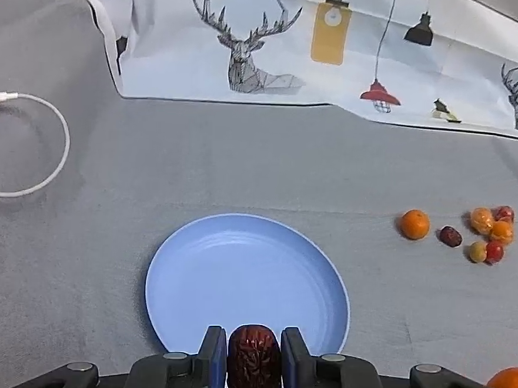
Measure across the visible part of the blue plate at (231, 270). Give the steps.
True size: about 19.5 cm
Edges: (146, 283), (344, 285)
Apparent size = sqrt((344 - 146)^2 + (285 - 283)^2) = 198 px
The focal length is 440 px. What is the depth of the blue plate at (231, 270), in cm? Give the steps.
Depth = focal length * true size / apparent size = 440 * 19.5 / 198 = 43.3 cm
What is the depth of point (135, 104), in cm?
57.6
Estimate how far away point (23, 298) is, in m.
0.283
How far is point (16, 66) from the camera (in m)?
0.343
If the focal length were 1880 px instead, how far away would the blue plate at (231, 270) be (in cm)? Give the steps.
Depth = focal length * true size / apparent size = 1880 * 19.5 / 198 = 185.2 cm
